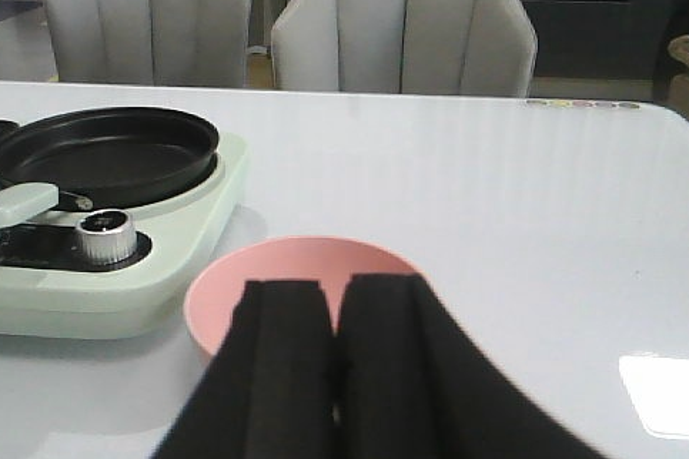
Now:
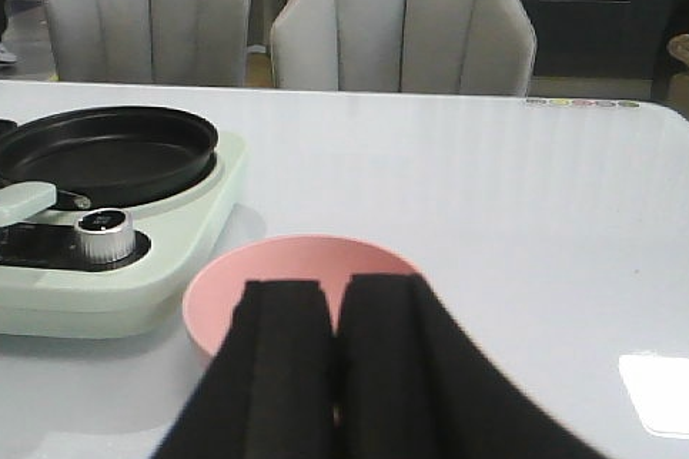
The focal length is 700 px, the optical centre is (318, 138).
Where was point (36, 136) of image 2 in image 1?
[37, 137]
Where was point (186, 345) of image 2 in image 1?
[187, 346]
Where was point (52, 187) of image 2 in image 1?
[53, 188]
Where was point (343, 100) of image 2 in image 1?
[343, 101]
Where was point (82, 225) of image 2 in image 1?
[83, 226]
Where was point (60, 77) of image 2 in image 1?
[61, 78]
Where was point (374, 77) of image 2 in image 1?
[375, 78]
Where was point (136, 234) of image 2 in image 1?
[137, 235]
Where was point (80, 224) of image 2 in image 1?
[82, 225]
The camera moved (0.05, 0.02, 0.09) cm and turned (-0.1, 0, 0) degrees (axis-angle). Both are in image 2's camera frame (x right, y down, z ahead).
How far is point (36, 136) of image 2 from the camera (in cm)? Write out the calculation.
Same point in image 1: (37, 137)
Lens distortion: small
Corrected for the turn = (37, 137) rotated by (0.1, 0, 0) degrees = (37, 136)
Shift in x = 37 - 36 = 1 px, too small to triangulate
Estimated depth ≈ 55.2 cm
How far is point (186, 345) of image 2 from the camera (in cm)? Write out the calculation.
Same point in image 1: (187, 346)
Lens distortion: small
Corrected for the turn = (187, 346) rotated by (0.1, 0, 0) degrees = (187, 345)
Shift in x = 187 - 186 = 1 px, too small to triangulate
Estimated depth ≈ 42.5 cm
